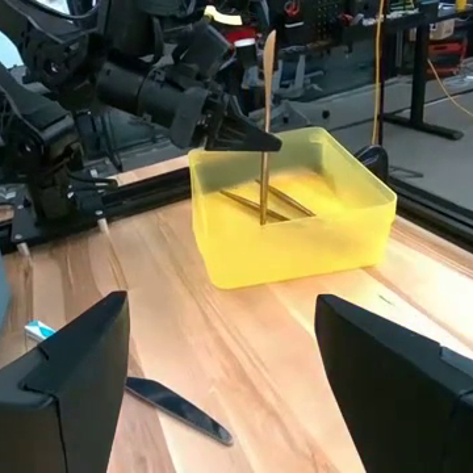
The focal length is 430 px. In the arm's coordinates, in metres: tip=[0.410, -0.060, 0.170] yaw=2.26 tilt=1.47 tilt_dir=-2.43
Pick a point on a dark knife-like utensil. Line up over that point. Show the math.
Dark knife-like utensil: at (175, 406)
Going straight down, the gripper lands: below the picture
Offset right in the picture ≈ -0.055 m
Offset up in the picture ≈ 0.130 m
Picture right, in the arm's axes = (cos(yaw), sin(yaw)) = (cos(2.26), sin(2.26)) = (-0.636, 0.772)
Picture up, in the arm's axes = (-sin(yaw), cos(yaw)) = (-0.772, -0.636)
Move = offset right × picture right + offset up × picture up = -0.055 × (-0.636, 0.772) + 0.130 × (-0.772, -0.636) = (-0.065, -0.125) m
Goal = tip + move = (0.410, -0.060) + (-0.065, -0.125) = (0.345, -0.185) m
Distance to move = √((-0.065)² + (-0.125)²) = 0.141 m
Lined up to begin with (within 0.02 m)? 0.141 ≥ 0.02, so no
